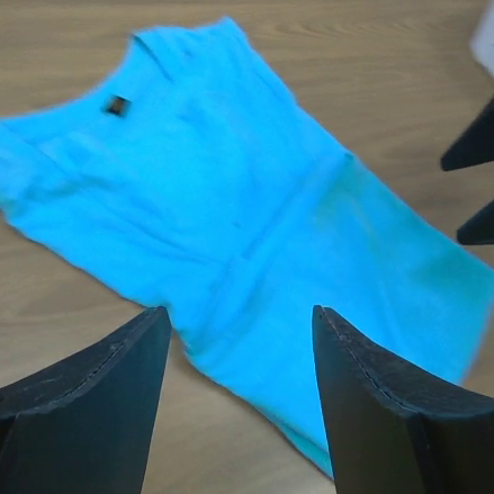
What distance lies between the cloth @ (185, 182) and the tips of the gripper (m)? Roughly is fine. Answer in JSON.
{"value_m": 0.23}
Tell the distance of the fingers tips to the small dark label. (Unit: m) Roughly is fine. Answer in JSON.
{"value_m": 0.28}
